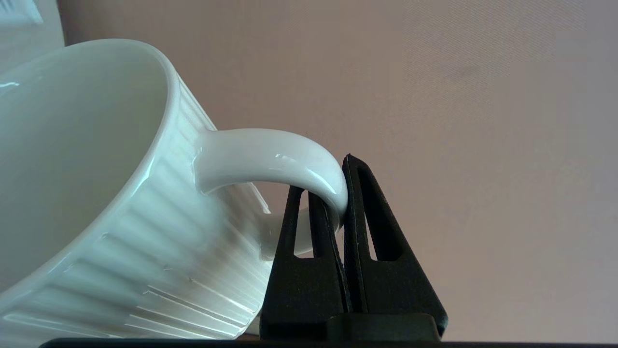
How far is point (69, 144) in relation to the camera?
0.386 feet

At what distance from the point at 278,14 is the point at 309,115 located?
0.089m

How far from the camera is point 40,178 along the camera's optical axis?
4.61 inches

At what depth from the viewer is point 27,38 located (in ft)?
0.742

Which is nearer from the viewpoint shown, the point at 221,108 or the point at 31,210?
the point at 31,210

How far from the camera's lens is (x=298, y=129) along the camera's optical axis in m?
0.302

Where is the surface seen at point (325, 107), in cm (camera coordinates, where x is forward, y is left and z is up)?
(28.6, -1.4, 6.3)

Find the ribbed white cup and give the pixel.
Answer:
(97, 193)

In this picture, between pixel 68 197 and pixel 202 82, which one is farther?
pixel 202 82

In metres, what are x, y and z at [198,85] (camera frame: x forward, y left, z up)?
(0.302, 0.109, 0.087)

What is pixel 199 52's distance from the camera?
0.928ft

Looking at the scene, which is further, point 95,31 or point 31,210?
point 95,31

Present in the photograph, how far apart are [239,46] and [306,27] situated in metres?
0.063

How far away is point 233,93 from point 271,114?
41 mm

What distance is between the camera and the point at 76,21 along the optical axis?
278 mm

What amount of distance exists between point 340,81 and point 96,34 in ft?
0.772

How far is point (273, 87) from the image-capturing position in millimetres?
287

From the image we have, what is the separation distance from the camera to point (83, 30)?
11.28 inches
